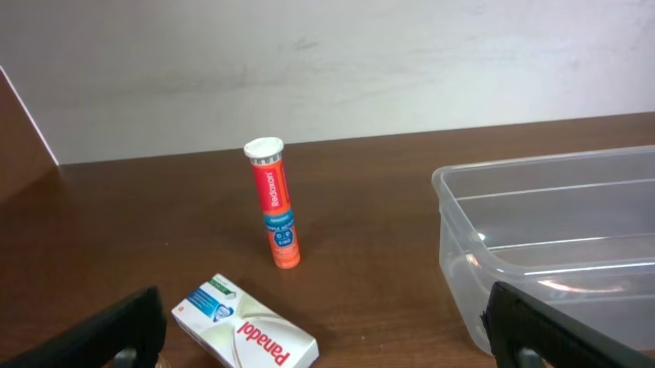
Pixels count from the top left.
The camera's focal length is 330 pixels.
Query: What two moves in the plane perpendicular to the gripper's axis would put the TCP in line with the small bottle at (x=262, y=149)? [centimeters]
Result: Move the gripper 5.4cm to the left and 2.4cm down.
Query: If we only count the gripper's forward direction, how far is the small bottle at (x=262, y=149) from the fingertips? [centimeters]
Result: About 19.2cm.
